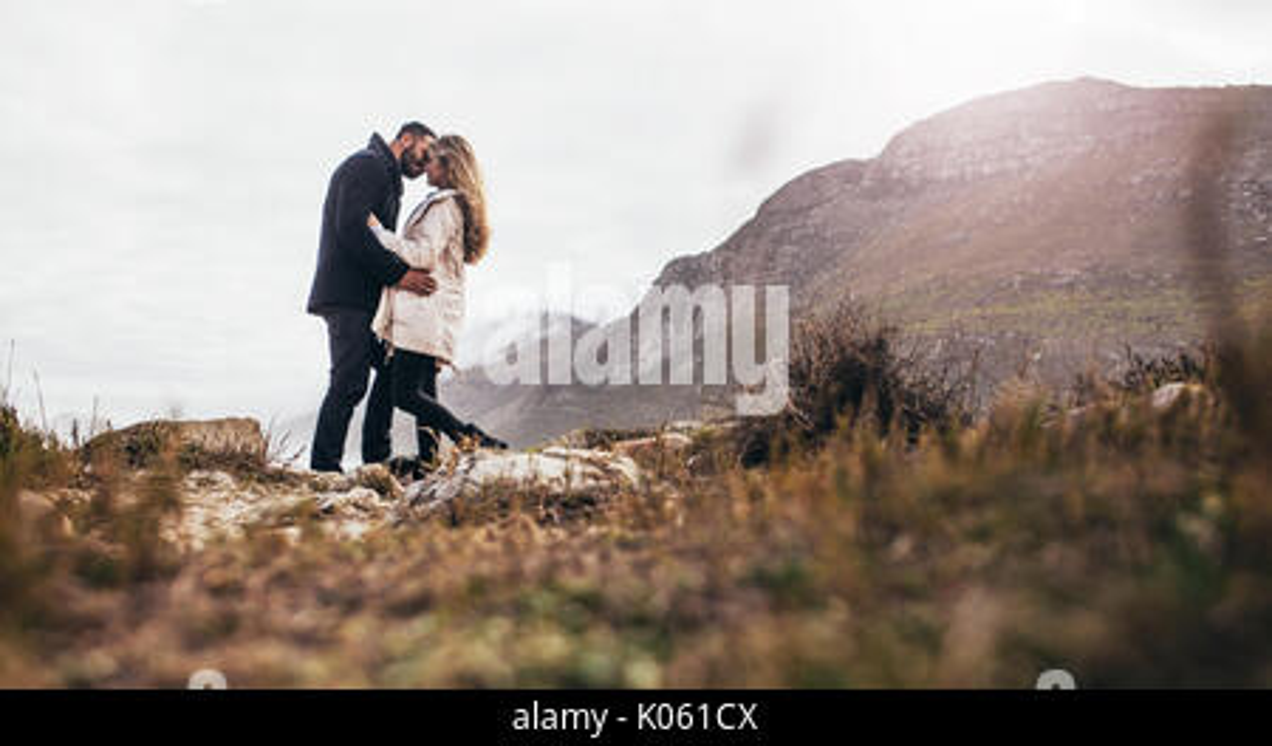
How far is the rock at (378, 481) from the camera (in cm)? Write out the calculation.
Edge pixels: (355, 470), (402, 494)
Actual size ≈ 38.4 cm
Size in pixels = √((402 - 355)² + (494 - 470)²) = 53 px
Focal length ≈ 770 px
Depth = focal length · actual size / size in pixels = 770 · 38.4 / 53 = 557.9 cm
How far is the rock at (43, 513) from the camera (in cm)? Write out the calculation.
Edge pixels: (18, 500), (74, 523)
Actual size ≈ 19.3 cm
Size in pixels = √((74 - 18)² + (523 - 500)²) = 61 px
Depth = focal length · actual size / size in pixels = 770 · 19.3 / 61 = 243.6 cm
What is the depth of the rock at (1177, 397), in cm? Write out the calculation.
Edge pixels: (1150, 404), (1203, 385)
Actual size ≈ 23.7 cm
Size in pixels = √((1203 - 1150)² + (404 - 385)²) = 56 px
Depth = focal length · actual size / size in pixels = 770 · 23.7 / 56 = 325.9 cm
